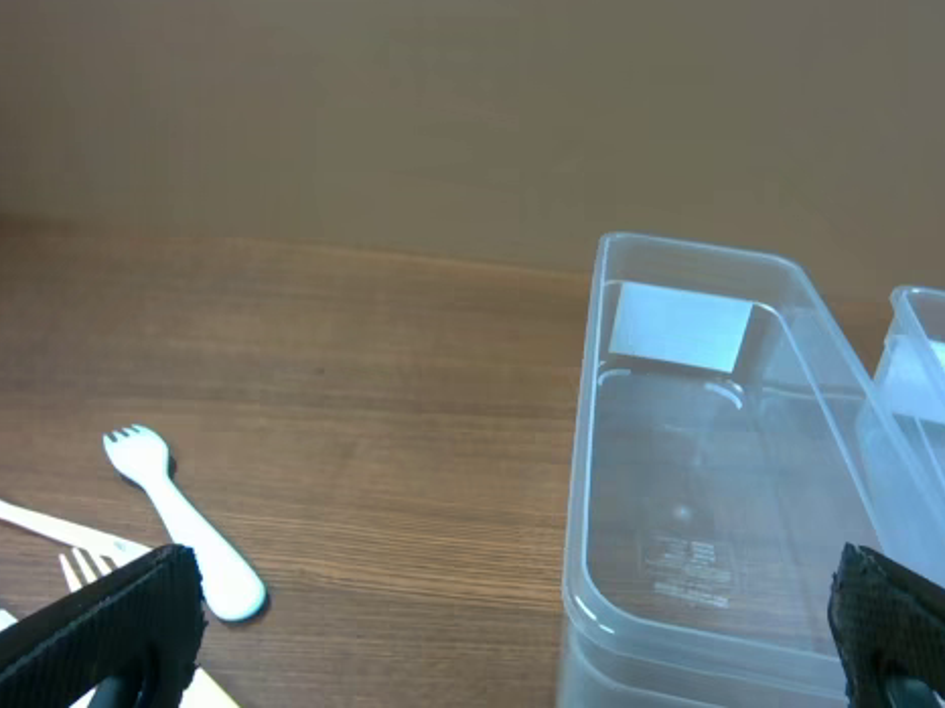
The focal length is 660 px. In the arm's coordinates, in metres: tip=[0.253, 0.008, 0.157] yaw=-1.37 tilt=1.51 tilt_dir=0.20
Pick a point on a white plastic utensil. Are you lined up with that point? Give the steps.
White plastic utensil: at (134, 445)
Going straight down, the gripper lands: below the image
Offset right in the image ≈ -0.190 m
Offset up in the image ≈ 0.210 m
Image right, in the arm's axes = (cos(yaw), sin(yaw)) = (cos(-1.37), sin(-1.37)) = (0.199, -0.980)
Image up, in the arm's axes = (-sin(yaw), cos(yaw)) = (0.980, 0.199)
Move = offset right × image right + offset up × image up = -0.190 × (0.199, -0.980) + 0.210 × (0.980, 0.199) = (0.168, 0.228) m
New position = tip + move = (0.253, 0.008) + (0.168, 0.228) = (0.421, 0.236) m
Length of the move = √(0.168² + 0.228²) = 0.283 m
Lined up (within 0.02 m)? 0.283 ≥ 0.02, so no
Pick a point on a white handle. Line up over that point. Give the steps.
White handle: at (232, 585)
Going straight down, the gripper lands: below the image
Offset right in the image ≈ -0.106 m
Offset up in the image ≈ 0.127 m
Image right, in the arm's axes = (cos(yaw), sin(yaw)) = (cos(-1.37), sin(-1.37)) = (0.199, -0.980)
Image up, in the arm's axes = (-sin(yaw), cos(yaw)) = (0.980, 0.199)
Move = offset right × image right + offset up × image up = -0.106 × (0.199, -0.980) + 0.127 × (0.980, 0.199) = (0.103, 0.129) m
New position = tip + move = (0.253, 0.008) + (0.103, 0.129) = (0.356, 0.137) m
Length of the move = √(0.103² + 0.129²) = 0.165 m
Lined up before moving (within 0.02 m)? 0.165 ≥ 0.02, so no
